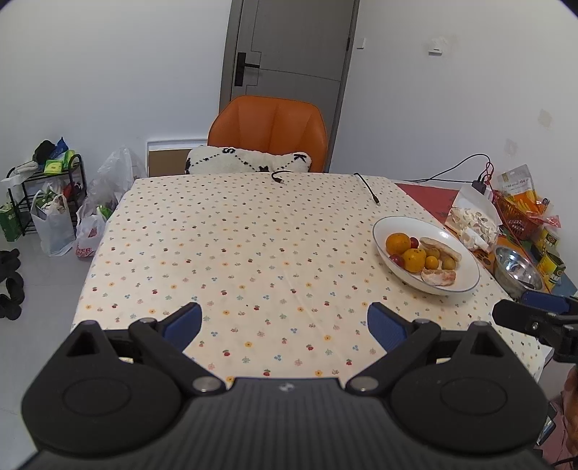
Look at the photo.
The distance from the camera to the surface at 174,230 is 41.8 cm.
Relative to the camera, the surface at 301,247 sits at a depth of 42.8 cm.
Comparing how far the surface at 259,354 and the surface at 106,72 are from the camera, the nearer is the surface at 259,354.
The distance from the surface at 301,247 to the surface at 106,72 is 176.5 cm.
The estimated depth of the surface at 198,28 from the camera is 121.8 cm.
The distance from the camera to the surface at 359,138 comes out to 167.3 cm.
